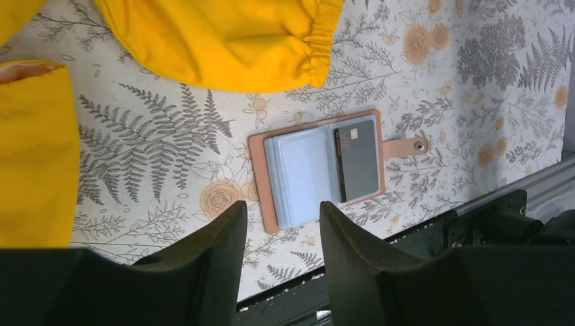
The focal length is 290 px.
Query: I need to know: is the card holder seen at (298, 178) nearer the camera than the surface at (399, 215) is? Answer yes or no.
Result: yes
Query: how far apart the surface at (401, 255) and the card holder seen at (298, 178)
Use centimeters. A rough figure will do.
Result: ~22 cm
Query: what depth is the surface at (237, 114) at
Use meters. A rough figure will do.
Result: ~0.27 m
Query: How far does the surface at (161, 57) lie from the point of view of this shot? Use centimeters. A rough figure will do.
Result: ~22 cm
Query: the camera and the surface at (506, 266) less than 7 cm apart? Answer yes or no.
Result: yes
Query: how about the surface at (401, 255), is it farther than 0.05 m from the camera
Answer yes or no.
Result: yes
